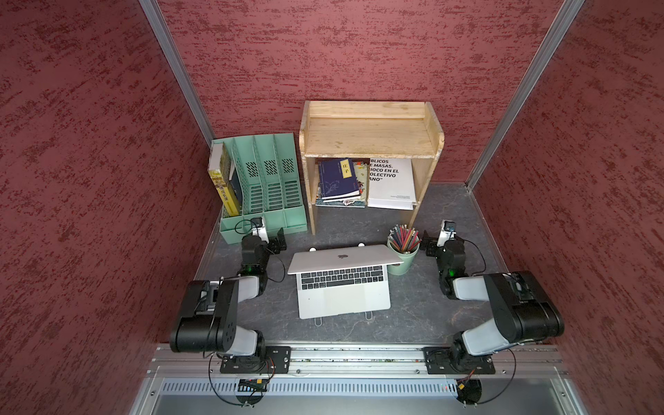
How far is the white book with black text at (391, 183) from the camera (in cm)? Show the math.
Physical size ≈ 16.2 cm
Opposite edges: (368, 182), (414, 184)
Apparent size = √((414 - 368)² + (184 - 182)²) = 46 px
Focal length ≈ 250 px
Depth = focal length · physical size / apparent size = 250 · 16.2 / 46 = 88.0 cm
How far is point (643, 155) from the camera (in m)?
0.557
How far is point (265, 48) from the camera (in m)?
0.812
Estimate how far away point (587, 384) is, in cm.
68.1
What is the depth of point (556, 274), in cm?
78.1
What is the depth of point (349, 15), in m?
0.733
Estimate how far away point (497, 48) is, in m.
0.808
